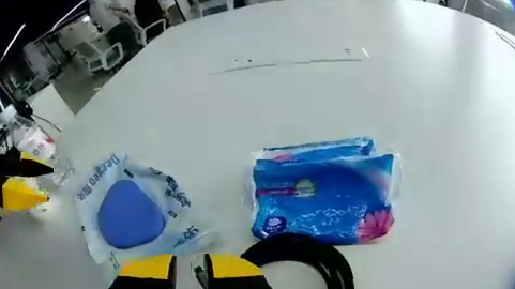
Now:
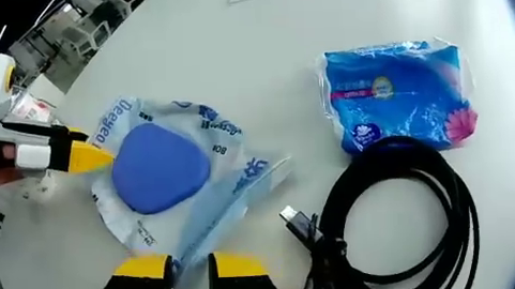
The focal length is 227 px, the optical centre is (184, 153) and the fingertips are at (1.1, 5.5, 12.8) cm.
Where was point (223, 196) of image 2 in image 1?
[167, 248]
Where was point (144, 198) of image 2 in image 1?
[117, 236]
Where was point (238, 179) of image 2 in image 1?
[179, 238]
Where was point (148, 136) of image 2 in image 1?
[127, 190]
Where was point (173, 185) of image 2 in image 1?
[138, 232]
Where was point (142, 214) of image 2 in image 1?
[115, 248]
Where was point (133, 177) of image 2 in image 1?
[112, 219]
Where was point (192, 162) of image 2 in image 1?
[153, 218]
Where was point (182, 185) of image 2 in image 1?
[144, 233]
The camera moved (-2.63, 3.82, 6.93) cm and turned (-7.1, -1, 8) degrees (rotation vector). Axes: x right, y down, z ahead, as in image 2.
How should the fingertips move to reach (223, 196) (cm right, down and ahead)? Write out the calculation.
Same point in image 1: (167, 248)
Lens distortion: small
Corrected for the turn = (167, 248) rotated by (7.1, 1, -8) degrees = (183, 218)
Parallax in x = 183 − 223 = -40 px
Pixels from centre = 183 − 184 = -1 px
Depth = (focal length × move right − pixels from centre × move ahead) ÷ parallax = (227 × (-2.63) − (-1) × 6.93) ÷ (-40) = (-597.01 − (-6.93)) ÷ (-40) = -590.08 ÷ (-40) = 14.8 cm
Right of the camera = (x − centre x) × depth ÷ focal length = (223 − 184) × 14.8 ÷ 227 = 2.5 cm
Down from the camera = (y − centre y) × depth ÷ focal length = (196 − 153) × 14.8 ÷ 227 = 2.8 cm
Offset = (right, down, depth) − fingertips = (2.5, 2.8, 14.8) − (1.1, 5.5, 12.8) = (1.4, -2.7, 2.0) cm
Would the fingertips close on that exact spot? no
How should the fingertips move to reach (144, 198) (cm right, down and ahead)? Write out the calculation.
Same point in image 1: (117, 236)
Lens distortion: too large to triangulate
Depth ≈ 17.0 cm
Right of the camera ≈ -3.1 cm
Down from the camera ≈ 3.5 cm
Offset = (right, down, depth) − fingertips = (-3.1, 3.5, 17.0) − (1.1, 5.5, 12.8) = (-4.2, -2.0, 4.2) cm
Would the fingertips close on that exact spot? no
